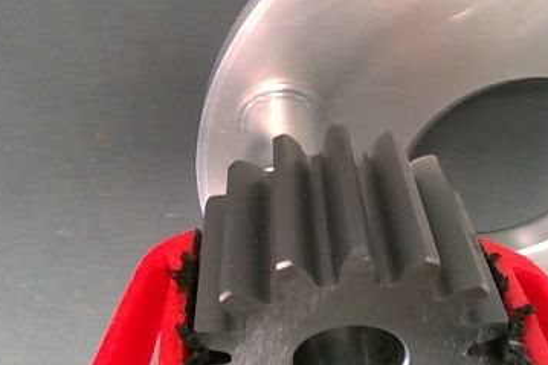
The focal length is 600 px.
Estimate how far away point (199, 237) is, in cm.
8.7
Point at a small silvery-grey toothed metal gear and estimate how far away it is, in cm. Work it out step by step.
Location: (350, 306)
Edge pixels: (195, 308), (482, 256)
Size in the image = √((482 - 195)² + (308 - 256)²) = 292 px
Physical size ≈ 3.8 cm
Depth = focal length · physical size / size in the image = 600 · 3.8 / 292 = 7.8 cm
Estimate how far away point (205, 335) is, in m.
0.074
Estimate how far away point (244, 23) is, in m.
0.111
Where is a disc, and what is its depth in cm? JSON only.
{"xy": [536, 9], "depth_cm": 11.0}
